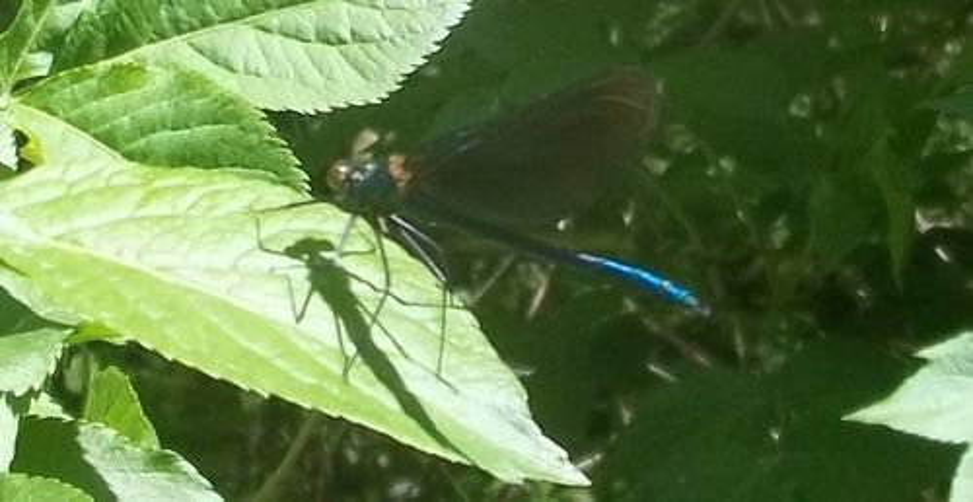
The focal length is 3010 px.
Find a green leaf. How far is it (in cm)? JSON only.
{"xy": [152, 123], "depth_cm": 38.1}
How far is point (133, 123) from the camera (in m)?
0.382
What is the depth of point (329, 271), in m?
0.376
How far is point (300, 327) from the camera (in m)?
0.361
